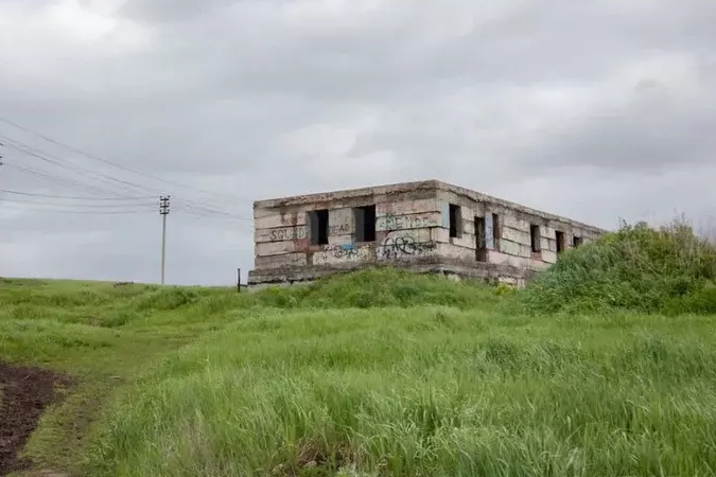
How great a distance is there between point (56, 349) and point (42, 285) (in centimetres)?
3061

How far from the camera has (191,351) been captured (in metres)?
12.4

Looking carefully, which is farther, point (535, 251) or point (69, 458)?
point (535, 251)

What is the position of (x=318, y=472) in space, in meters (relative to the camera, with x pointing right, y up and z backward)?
(-0.25, -1.49, -4.89)

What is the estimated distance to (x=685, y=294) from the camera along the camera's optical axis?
1555cm

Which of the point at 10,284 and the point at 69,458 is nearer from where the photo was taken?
the point at 69,458

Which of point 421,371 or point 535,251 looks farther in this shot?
point 535,251

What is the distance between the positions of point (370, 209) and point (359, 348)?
62.3 feet

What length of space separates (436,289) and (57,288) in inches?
983

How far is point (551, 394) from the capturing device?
5.93 metres

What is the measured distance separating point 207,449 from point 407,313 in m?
11.3

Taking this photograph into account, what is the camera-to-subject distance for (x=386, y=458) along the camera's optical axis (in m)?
4.70

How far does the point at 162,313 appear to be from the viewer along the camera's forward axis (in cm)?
2476

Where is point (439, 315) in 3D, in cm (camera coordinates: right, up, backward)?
(160, -152, -1532)

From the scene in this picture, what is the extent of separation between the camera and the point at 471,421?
5123 mm

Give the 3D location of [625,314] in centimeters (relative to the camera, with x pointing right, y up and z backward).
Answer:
(462, -132, -1370)

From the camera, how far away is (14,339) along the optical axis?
55.5 ft

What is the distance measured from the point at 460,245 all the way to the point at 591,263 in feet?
30.4

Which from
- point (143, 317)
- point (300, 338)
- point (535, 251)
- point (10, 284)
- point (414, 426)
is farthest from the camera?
point (10, 284)

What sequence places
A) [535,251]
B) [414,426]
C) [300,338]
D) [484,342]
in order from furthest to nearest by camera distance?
[535,251] > [300,338] > [484,342] > [414,426]

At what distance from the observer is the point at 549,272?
17745 mm

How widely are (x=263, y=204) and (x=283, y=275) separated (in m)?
2.94

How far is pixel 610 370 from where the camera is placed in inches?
297
